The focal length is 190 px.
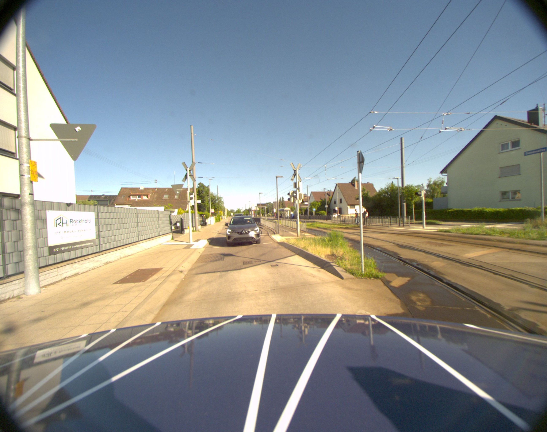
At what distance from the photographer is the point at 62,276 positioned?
14.9ft

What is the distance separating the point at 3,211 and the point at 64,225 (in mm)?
1297

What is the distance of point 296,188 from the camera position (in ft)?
41.8

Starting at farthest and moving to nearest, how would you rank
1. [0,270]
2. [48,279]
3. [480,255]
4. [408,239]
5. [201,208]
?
[201,208] > [408,239] > [480,255] > [48,279] > [0,270]

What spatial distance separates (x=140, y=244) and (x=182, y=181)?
4.28m

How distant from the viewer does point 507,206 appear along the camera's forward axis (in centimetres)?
2162

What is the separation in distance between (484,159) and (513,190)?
4.70m

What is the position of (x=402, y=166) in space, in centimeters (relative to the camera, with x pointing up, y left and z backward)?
(660, -1636, -2454)

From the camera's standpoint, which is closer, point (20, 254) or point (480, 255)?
point (20, 254)

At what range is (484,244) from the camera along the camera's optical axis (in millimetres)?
8078

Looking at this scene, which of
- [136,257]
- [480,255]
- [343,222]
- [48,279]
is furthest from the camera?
[343,222]

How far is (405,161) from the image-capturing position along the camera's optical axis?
24503mm

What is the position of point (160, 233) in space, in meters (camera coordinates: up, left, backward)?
(-0.87, 6.58, -11.10)

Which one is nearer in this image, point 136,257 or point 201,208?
point 136,257

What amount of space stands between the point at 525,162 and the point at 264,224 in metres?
28.8

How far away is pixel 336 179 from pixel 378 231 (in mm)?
9584

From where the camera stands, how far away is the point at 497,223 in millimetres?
17761

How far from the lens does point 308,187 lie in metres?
62.6

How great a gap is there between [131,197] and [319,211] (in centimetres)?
5170

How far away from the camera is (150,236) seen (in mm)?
9694

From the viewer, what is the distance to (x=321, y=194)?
71.9m

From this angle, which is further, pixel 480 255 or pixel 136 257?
pixel 136 257

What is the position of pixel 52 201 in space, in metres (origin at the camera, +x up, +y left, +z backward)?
(0.85, 11.66, -10.10)
